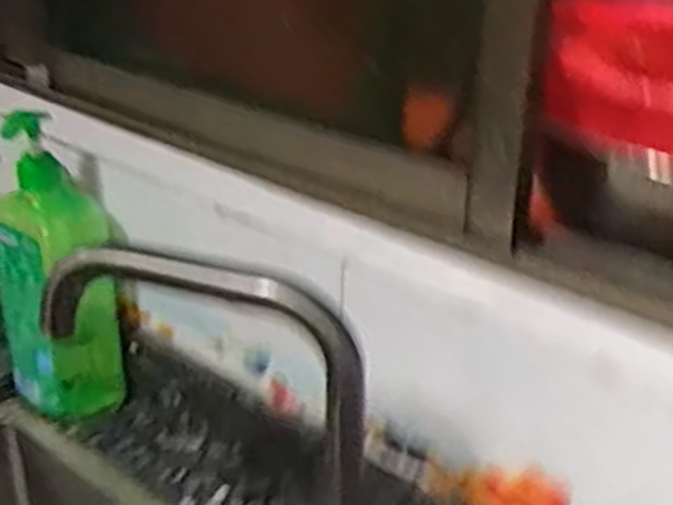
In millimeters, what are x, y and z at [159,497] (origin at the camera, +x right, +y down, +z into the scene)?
(-146, 202, 777)

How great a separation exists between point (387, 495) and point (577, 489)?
6.35 inches

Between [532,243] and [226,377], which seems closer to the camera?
[532,243]

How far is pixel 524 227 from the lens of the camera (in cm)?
65.8

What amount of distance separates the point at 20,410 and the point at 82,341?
0.278 ft

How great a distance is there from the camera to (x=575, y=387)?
1.852ft

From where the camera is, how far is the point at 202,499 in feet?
2.54

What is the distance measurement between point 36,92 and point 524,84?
54.9 cm

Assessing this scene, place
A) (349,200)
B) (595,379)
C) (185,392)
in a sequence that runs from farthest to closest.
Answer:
(185,392), (349,200), (595,379)

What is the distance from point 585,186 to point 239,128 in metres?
0.36

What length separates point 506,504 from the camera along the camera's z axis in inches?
25.16

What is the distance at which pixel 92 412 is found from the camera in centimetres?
86.9

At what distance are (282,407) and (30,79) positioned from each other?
0.43 meters

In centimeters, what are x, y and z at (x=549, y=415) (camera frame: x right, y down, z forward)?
(13.6, 10.4, 59.4)

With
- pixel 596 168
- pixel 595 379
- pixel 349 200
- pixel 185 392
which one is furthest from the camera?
pixel 185 392

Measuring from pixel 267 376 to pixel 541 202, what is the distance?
0.27m

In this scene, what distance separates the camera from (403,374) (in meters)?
0.68

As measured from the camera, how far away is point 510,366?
23.68 inches

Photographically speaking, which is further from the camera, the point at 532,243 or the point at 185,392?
the point at 185,392

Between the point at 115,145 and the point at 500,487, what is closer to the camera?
the point at 500,487

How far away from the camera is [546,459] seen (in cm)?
61.4

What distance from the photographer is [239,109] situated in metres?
0.86

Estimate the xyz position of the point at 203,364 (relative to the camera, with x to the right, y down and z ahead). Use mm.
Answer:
(-115, 98, 818)
